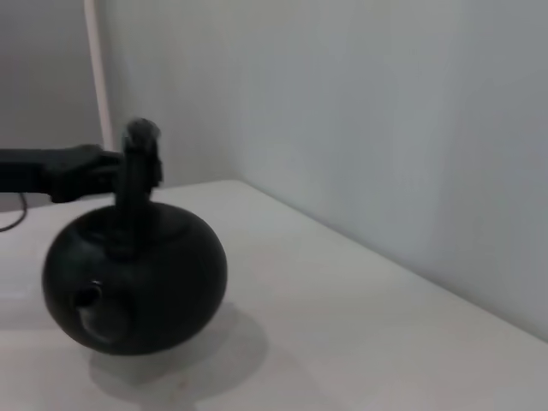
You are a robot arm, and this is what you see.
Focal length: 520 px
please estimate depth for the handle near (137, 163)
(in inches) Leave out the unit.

13.0

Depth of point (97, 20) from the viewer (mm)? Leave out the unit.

1153

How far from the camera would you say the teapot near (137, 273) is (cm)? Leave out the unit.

32.7

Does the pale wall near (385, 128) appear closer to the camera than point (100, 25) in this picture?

yes

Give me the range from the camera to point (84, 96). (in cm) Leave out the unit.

118.2

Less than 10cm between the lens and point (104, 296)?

no

